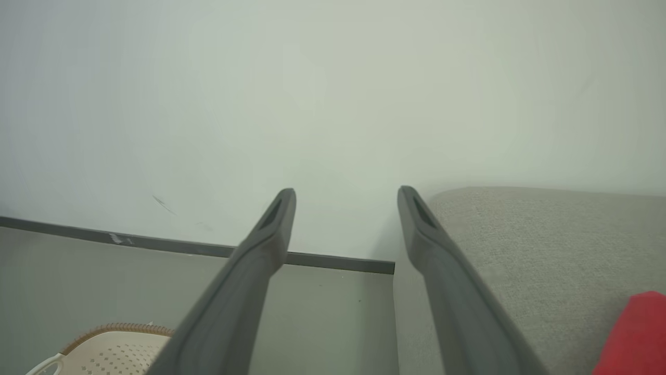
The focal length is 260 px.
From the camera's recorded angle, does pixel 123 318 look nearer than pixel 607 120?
No

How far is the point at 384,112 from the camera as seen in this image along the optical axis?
38.8 cm

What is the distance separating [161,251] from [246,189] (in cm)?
36.7

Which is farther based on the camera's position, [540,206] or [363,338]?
[363,338]

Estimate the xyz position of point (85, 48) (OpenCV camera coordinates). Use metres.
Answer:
(-0.408, -0.227, 0.400)

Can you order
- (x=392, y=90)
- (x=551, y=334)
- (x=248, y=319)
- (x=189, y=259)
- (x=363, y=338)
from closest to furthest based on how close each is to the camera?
(x=248, y=319)
(x=551, y=334)
(x=392, y=90)
(x=363, y=338)
(x=189, y=259)

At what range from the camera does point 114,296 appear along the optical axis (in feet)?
1.889

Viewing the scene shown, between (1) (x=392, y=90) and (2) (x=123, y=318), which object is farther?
(2) (x=123, y=318)

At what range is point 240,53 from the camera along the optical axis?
0.369 metres

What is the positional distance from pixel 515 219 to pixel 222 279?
351mm

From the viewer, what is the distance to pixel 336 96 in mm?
385

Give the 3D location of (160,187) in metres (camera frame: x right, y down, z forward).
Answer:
(-0.391, 0.002, 0.575)

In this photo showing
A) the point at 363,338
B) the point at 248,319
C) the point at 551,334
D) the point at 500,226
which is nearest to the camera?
the point at 248,319

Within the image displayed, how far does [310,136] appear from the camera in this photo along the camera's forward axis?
435 millimetres

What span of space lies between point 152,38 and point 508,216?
0.558m

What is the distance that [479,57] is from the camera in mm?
321

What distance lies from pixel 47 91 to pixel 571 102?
88.5 centimetres

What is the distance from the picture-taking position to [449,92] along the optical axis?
0.354 meters

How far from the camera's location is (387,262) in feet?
2.005

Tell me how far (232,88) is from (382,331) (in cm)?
54.4

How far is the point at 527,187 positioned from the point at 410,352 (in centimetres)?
30.8

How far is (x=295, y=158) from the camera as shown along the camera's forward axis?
0.467 metres

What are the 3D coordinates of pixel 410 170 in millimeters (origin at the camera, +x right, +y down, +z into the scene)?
(133, -28, 442)
